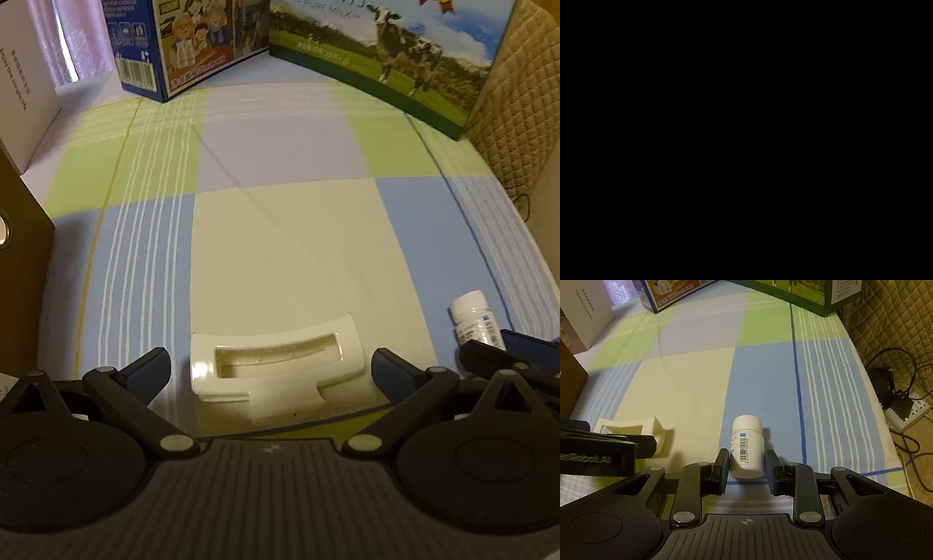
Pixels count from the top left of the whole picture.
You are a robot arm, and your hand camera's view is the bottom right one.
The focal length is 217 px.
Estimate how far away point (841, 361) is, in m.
0.23
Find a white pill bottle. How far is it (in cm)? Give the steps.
Location: (747, 449)
Endpoints: (747, 414), (747, 479)
Apparent size = 479 - 414 = 65 px
Physical size: about 4.4 cm
Depth = focal length * physical size / apparent size = 217 * 4.4 / 65 = 14.7 cm
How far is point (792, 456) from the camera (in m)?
0.18
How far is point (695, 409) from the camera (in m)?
0.23
